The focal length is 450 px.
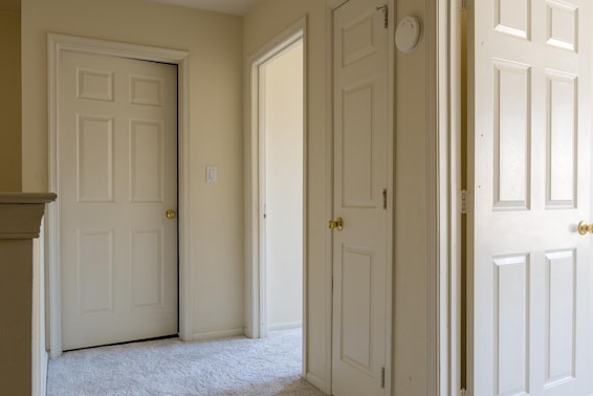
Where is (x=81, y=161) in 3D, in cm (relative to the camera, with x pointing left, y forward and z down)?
(143, 294, -24)

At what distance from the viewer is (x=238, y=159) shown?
3.33 meters

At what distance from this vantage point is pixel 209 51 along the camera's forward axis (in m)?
3.24

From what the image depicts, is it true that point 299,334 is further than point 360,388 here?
Yes

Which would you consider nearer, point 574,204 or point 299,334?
point 574,204

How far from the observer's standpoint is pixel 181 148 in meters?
3.19

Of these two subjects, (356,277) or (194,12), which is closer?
(356,277)

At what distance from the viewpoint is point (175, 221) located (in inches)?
128

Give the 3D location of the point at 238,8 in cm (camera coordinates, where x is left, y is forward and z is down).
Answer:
(41, 321, -134)

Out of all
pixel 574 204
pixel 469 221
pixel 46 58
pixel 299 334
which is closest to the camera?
pixel 469 221

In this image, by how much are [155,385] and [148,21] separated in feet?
7.69

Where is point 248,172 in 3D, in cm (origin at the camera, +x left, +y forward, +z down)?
(35, 326, -19)

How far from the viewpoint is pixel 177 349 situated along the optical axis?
9.73ft

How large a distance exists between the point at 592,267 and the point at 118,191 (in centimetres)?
280

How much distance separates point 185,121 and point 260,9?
91cm

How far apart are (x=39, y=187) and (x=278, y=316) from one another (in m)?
1.90

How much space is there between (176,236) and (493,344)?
7.38ft

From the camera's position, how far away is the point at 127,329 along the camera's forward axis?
10.1 ft

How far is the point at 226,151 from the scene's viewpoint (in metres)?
3.29

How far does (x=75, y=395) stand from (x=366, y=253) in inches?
64.5

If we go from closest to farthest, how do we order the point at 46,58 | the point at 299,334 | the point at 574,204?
the point at 574,204 → the point at 46,58 → the point at 299,334

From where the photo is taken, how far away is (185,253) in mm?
3157

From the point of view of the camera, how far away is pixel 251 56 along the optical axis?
3199 millimetres
